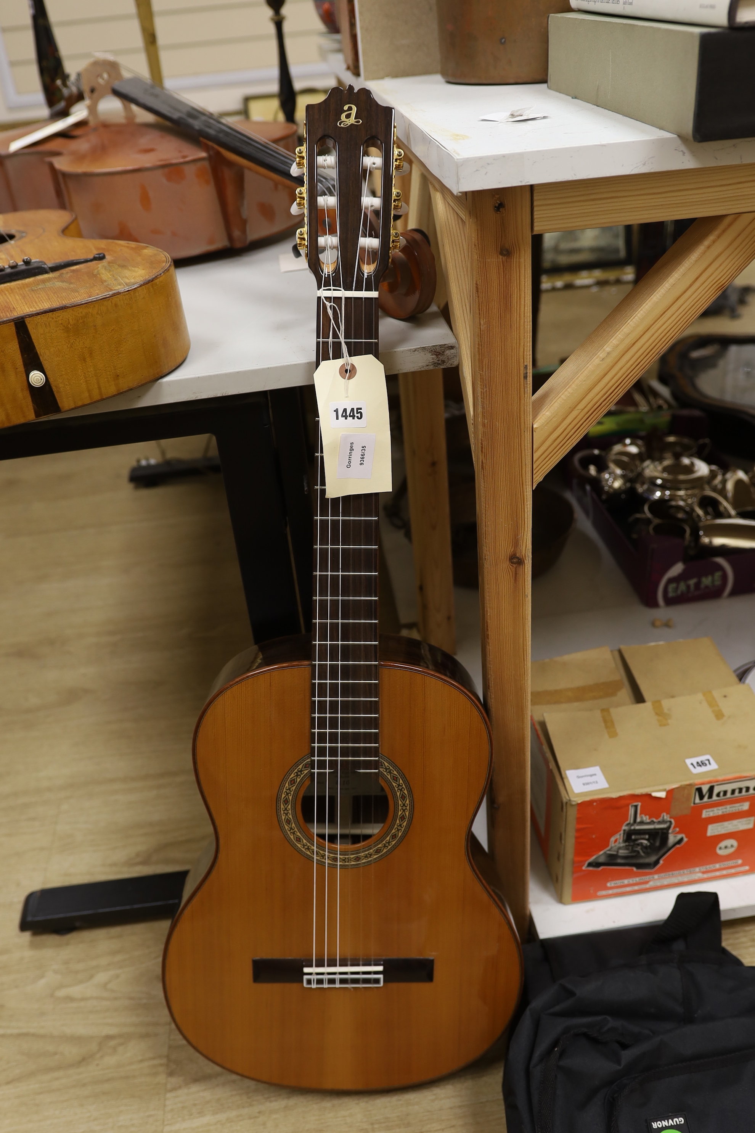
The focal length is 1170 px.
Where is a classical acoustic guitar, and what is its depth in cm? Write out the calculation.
Location: (341, 767)
Edge pixels: (341, 1087), (347, 94)
Apparent span = √((347 − 341)² + (1087 − 94)²) = 993 px
Physical span ≈ 98.2 cm
Depth = focal length × physical span / apparent span = 1170 × 98.2 / 993 = 115.7 cm
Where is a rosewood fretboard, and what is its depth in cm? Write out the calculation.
Location: (345, 584)
Edge pixels: (345, 298), (345, 757)
Apparent span = 757 − 298 = 459 px
Physical span ≈ 43.5 cm
Depth = focal length × physical span / apparent span = 1170 × 43.5 / 459 = 110.9 cm
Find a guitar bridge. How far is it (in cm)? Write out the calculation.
Location: (344, 970)
Edge pixels: (251, 970), (432, 970)
Apparent span = 432 − 251 = 181 px
Physical span ≈ 18.3 cm
Depth = focal length × physical span / apparent span = 1170 × 18.3 / 181 = 118.3 cm
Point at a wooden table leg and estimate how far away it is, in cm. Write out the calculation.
Location: (499, 488)
Edge pixels: (488, 194), (522, 930)
Apparent span = √((522 − 488)² + (930 − 194)²) = 737 px
Physical span ≈ 67.3 cm
Depth = focal length × physical span / apparent span = 1170 × 67.3 / 737 = 106.8 cm
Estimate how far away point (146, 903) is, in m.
1.425
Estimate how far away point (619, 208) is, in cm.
96.6
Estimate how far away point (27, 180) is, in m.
1.410
